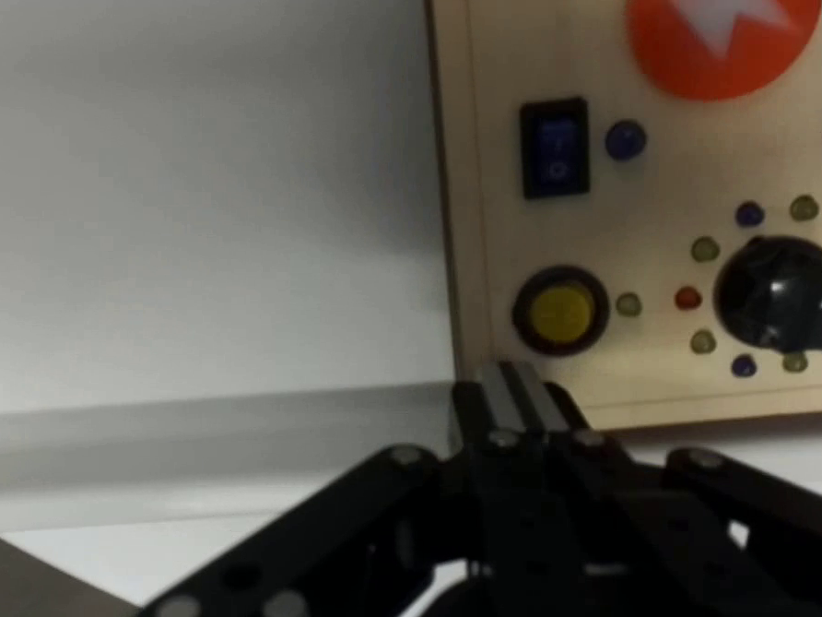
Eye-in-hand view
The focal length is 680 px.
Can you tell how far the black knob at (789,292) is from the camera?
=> Maybe 15.1 cm.
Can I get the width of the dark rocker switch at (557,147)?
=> I'd say 1.5 cm.
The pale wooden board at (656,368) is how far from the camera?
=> Roughly 16.9 cm from the viewpoint.
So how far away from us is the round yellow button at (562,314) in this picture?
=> 16.3 cm from the camera.
